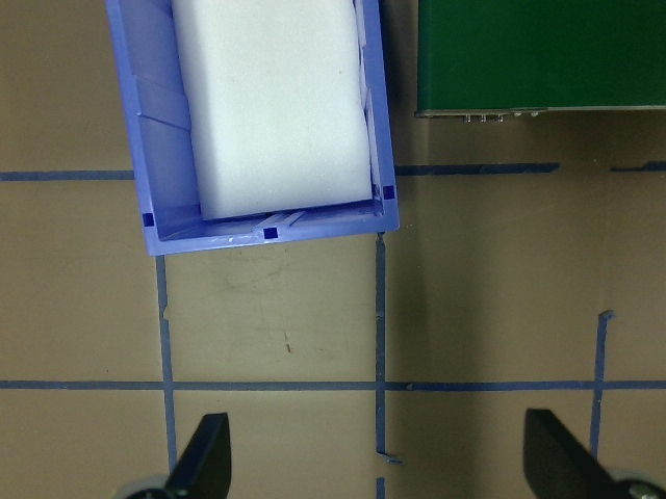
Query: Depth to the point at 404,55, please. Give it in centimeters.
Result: 48.1 cm or so.
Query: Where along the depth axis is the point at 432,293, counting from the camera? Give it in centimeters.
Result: Close to 51.8 cm.
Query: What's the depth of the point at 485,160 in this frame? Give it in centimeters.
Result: It's 49.4 cm away.
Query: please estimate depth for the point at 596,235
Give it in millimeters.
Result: 500 mm from the camera.
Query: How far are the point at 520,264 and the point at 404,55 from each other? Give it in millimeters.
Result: Just about 247 mm.
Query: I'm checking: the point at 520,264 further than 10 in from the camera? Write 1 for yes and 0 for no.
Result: 1
